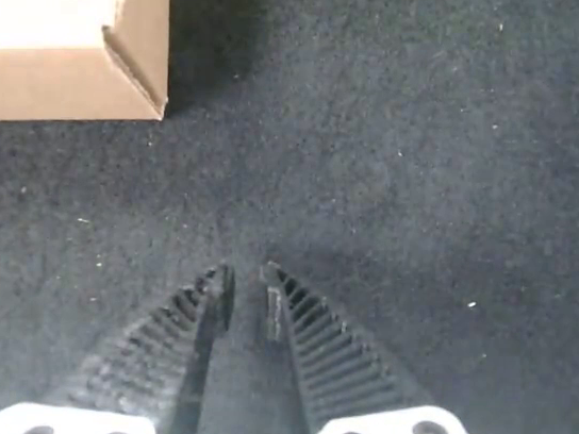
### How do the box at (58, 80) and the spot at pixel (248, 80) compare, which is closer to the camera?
box at (58, 80)

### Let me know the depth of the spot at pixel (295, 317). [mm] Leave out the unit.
109

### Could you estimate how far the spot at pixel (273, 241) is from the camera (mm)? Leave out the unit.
144

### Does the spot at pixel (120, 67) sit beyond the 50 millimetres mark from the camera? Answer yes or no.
Yes

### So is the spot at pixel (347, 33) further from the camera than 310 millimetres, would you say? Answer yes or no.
No

